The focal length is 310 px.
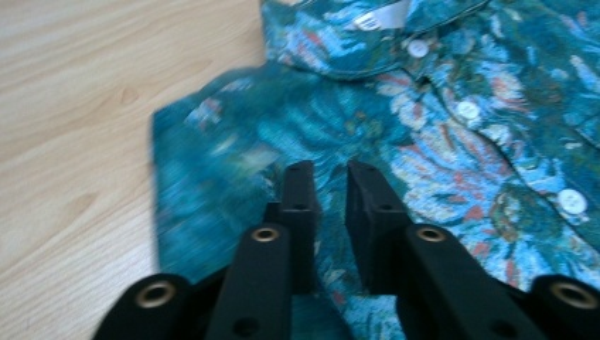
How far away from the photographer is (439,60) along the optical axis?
19.7 centimetres

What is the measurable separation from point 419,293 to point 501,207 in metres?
0.122

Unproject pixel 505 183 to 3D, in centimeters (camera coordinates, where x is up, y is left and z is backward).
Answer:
(-0.7, -10.9, -16.2)

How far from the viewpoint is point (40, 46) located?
0.220m

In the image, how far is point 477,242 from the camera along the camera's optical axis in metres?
0.148

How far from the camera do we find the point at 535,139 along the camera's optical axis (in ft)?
0.564

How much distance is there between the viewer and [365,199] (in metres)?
0.084

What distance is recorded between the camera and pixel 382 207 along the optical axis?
0.080 meters

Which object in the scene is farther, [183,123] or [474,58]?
[474,58]

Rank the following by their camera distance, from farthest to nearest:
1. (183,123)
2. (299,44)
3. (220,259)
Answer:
(299,44), (183,123), (220,259)

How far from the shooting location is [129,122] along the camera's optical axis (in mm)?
186

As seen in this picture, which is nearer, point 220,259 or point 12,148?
point 220,259

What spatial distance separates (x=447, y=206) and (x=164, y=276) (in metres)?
0.139

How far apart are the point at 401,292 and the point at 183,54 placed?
0.207 metres

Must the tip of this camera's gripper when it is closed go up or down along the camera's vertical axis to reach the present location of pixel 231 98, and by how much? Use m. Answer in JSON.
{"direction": "up", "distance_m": 0.047}

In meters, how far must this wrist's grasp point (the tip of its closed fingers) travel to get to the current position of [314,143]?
0.065

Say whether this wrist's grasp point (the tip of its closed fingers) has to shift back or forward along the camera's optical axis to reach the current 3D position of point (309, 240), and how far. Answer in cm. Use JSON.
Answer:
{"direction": "back", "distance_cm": 3.4}

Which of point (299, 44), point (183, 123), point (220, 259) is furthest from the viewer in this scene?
point (299, 44)

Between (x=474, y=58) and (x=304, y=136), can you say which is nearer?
(x=304, y=136)

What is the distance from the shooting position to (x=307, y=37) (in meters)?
0.191

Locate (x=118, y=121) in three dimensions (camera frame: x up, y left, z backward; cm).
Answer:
(3.0, 11.2, -18.7)

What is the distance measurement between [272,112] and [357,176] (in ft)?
0.304

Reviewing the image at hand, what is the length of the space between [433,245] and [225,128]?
0.129m

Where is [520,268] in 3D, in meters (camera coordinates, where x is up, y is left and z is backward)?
(-0.046, -0.102, -0.142)

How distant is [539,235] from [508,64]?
0.374 feet

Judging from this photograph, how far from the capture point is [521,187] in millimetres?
160

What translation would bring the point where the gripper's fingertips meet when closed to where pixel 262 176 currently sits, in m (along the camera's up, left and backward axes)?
(0.005, 0.029, -0.044)
